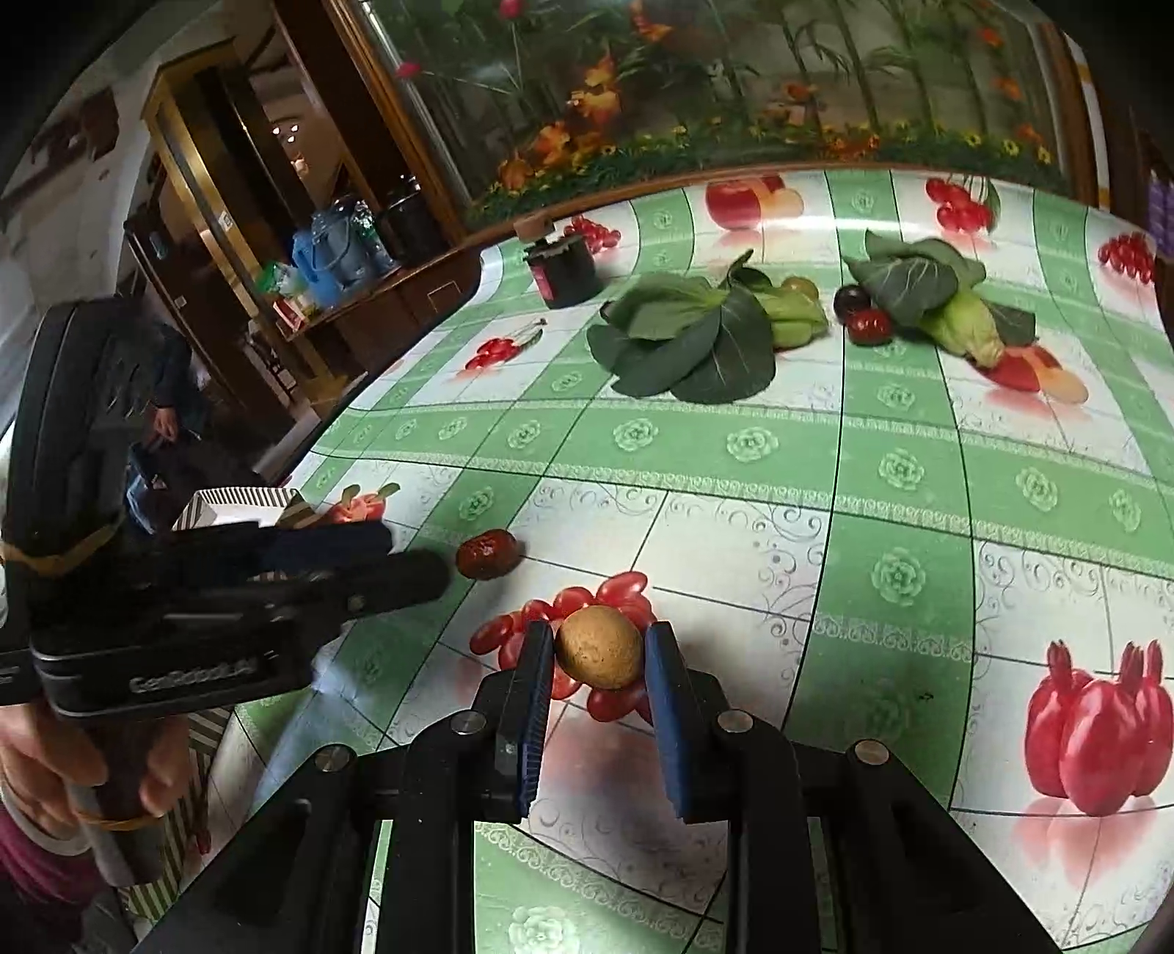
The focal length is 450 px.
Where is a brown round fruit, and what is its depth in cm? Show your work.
Position in the image: (596, 643)
Endpoints: (599, 605), (599, 688)
Apparent span = 688 - 605 = 83 px
Physical span ≈ 2.3 cm
Depth = focal length * physical span / apparent span = 450 * 2.3 / 83 = 12.5 cm
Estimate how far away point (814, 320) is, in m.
0.21
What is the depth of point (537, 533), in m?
0.20
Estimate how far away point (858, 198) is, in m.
0.26
